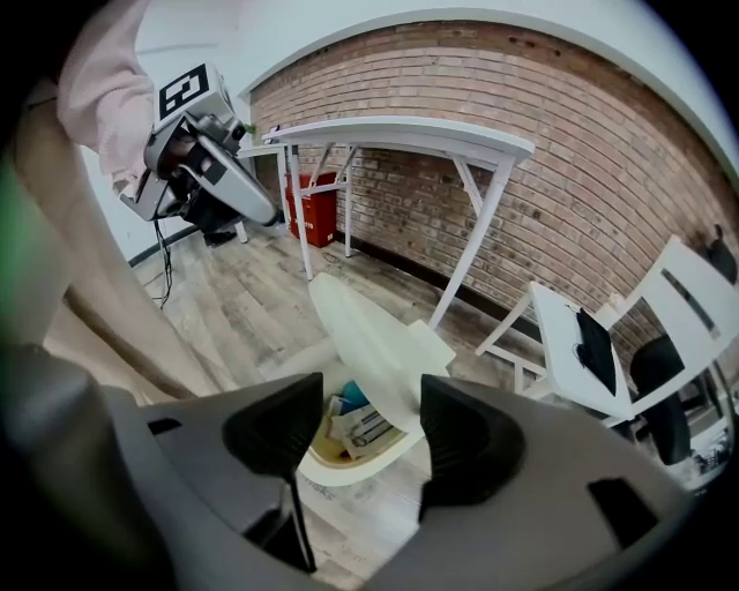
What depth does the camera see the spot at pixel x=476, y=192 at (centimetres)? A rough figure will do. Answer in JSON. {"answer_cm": 50}
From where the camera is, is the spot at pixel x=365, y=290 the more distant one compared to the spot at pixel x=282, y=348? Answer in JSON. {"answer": true}
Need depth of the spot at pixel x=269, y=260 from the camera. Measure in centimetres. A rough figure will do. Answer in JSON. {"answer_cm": 112}
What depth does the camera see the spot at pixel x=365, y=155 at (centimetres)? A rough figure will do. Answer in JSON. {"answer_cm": 86}
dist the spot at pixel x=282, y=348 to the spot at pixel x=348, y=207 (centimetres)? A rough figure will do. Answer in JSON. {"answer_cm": 84}
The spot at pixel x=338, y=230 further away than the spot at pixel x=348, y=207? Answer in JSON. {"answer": true}
